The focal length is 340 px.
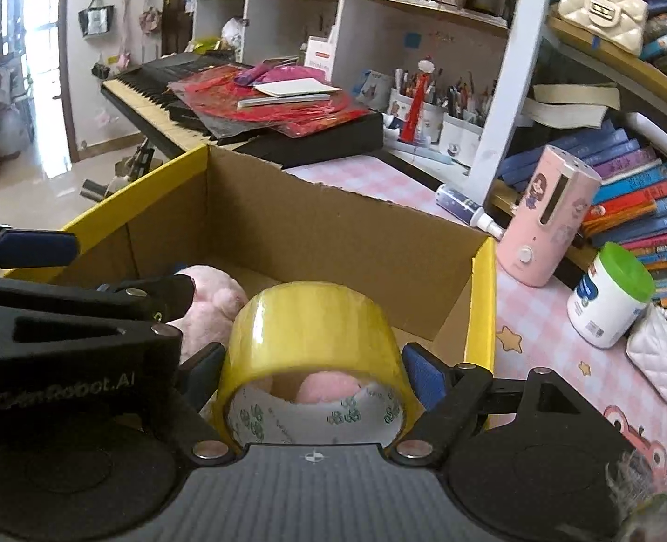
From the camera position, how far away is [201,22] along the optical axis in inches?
38.74

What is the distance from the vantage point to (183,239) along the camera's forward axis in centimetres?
27.0

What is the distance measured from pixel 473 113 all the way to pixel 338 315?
2.165ft

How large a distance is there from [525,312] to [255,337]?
0.345 meters

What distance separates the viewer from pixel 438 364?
104 mm

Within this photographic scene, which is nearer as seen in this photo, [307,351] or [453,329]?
[307,351]

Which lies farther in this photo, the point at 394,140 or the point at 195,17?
the point at 195,17

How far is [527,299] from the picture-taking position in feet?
1.214

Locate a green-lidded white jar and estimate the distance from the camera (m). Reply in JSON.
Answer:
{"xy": [609, 294], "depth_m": 0.297}

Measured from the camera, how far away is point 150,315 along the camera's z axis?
95 millimetres

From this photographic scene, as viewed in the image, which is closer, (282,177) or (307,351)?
(307,351)

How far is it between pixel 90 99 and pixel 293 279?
93.69 inches

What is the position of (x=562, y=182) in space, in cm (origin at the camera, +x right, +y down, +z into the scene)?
(24.9, -9.3, 30.8)

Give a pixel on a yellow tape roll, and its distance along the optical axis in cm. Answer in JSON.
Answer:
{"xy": [313, 329], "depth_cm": 10.8}

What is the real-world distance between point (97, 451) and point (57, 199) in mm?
2201

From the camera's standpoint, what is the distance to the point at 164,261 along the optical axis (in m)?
0.257

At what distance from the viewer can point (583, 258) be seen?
1.334 ft

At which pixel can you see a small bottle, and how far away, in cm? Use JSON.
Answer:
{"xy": [464, 205], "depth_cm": 46.1}

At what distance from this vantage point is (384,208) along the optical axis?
235 mm

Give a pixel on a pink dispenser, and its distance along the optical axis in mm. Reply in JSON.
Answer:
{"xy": [548, 217], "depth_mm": 335}

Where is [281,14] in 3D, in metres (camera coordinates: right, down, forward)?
(-0.145, -0.779, 0.840)

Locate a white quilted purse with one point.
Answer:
(664, 357)
